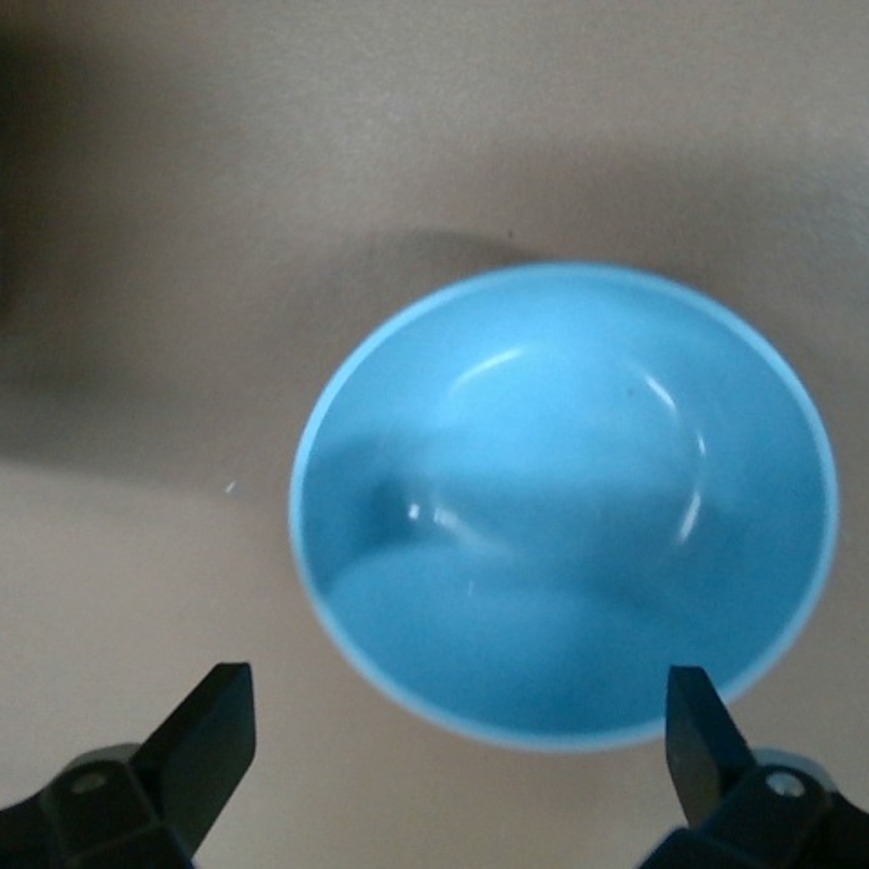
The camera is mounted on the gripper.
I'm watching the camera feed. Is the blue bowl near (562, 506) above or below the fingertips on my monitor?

Above

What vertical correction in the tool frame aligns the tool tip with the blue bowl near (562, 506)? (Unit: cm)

3.9 cm up

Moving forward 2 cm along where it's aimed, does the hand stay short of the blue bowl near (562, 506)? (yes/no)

Yes

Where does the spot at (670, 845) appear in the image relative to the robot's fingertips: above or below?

Below

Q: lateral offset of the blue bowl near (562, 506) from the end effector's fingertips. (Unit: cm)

2.8 cm to the right

